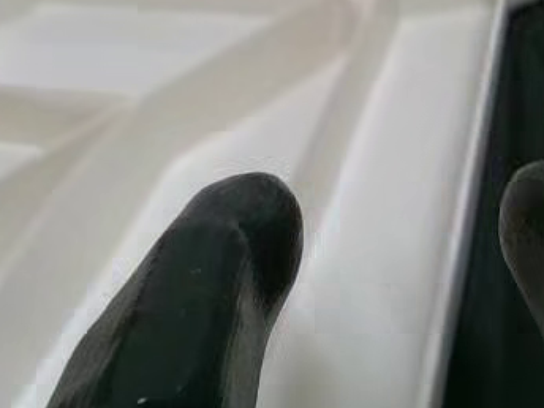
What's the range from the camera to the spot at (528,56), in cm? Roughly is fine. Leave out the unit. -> 25
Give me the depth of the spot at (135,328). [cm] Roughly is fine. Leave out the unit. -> 6
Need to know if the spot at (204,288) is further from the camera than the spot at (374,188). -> No
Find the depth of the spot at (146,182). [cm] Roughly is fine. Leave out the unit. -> 22
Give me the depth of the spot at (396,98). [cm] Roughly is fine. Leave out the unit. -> 23
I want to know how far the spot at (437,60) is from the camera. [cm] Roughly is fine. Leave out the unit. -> 24
